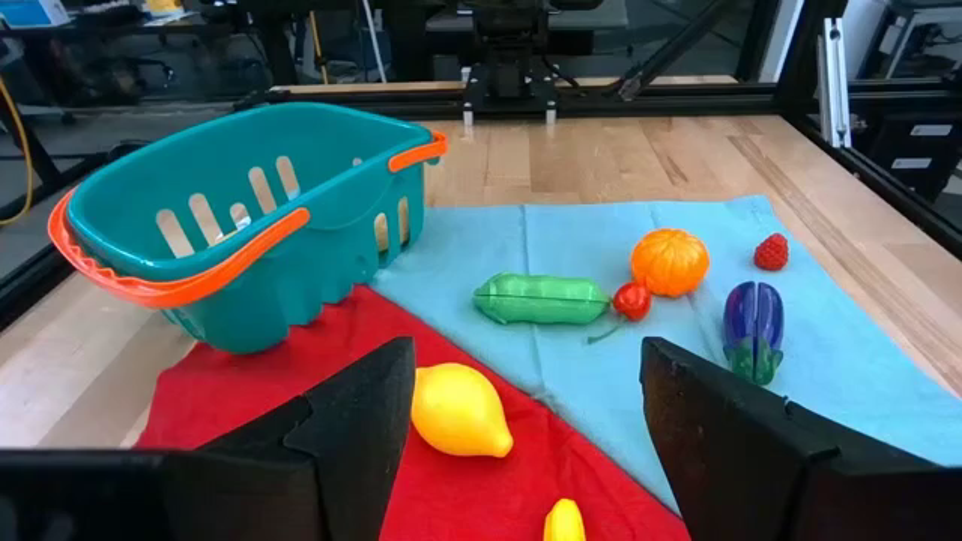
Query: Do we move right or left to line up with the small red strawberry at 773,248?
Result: right
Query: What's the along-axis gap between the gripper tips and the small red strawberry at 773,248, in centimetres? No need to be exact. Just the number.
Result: 25
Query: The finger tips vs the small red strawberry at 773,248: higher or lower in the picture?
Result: lower
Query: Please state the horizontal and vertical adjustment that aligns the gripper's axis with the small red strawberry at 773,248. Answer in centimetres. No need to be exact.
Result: 20 to the right; 5 down
